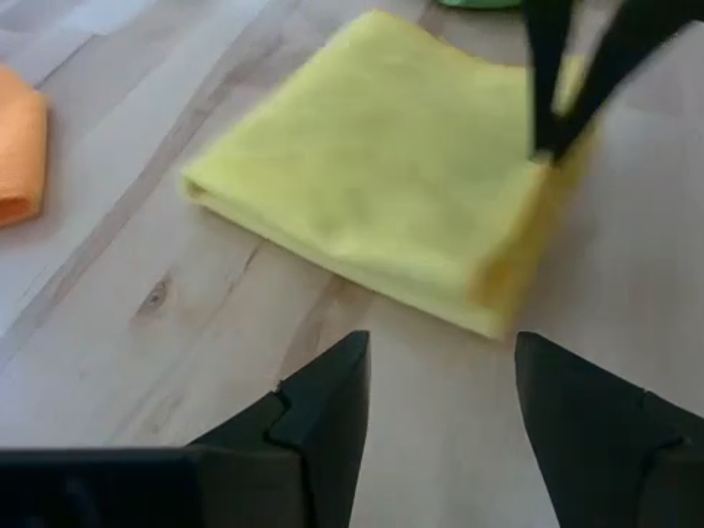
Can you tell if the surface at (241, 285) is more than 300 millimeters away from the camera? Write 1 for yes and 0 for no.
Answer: 0
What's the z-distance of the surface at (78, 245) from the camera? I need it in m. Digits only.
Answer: 0.218
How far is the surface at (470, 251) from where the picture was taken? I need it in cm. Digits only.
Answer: 17.6
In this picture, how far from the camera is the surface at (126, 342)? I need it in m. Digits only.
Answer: 0.189
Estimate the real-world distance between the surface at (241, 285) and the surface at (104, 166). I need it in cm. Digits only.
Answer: 10.5
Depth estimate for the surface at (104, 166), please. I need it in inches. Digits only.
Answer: 9.7
